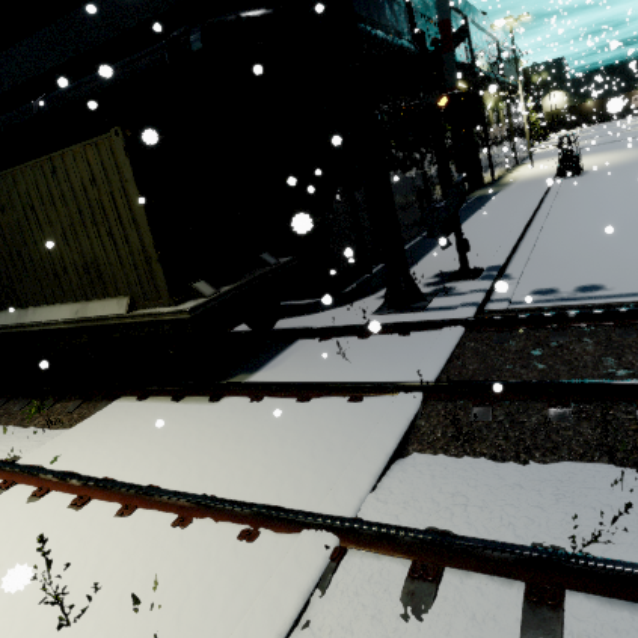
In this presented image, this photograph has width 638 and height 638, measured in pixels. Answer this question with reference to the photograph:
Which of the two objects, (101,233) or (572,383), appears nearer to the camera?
(572,383)

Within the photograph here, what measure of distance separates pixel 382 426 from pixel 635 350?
11.0 ft

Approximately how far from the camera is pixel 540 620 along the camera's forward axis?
3111mm

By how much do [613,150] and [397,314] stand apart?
3404 cm

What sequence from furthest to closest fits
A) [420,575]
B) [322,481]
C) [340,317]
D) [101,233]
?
[340,317] > [101,233] > [322,481] > [420,575]

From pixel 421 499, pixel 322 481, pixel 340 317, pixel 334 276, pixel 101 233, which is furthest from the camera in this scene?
pixel 334 276

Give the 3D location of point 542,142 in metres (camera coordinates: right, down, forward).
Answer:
(35.54, -28.03, 71.03)

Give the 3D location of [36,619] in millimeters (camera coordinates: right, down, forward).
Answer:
(-2178, 2302, 4327)

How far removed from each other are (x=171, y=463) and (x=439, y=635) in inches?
149

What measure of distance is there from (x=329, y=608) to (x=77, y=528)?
3.00 meters

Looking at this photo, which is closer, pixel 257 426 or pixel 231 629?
pixel 231 629

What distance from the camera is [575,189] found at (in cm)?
1990

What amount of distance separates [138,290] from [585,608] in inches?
267

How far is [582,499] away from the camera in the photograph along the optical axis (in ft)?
12.9

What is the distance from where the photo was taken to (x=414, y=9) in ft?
58.6

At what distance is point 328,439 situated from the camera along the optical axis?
18.5ft

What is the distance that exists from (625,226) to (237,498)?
1205cm

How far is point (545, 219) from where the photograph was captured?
49.4ft

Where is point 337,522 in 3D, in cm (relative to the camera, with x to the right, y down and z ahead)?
(17, 160, 412)

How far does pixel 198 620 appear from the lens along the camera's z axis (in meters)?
3.84

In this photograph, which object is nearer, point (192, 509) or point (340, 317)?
point (192, 509)

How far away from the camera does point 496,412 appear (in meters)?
5.35

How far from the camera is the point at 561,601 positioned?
3.16 metres
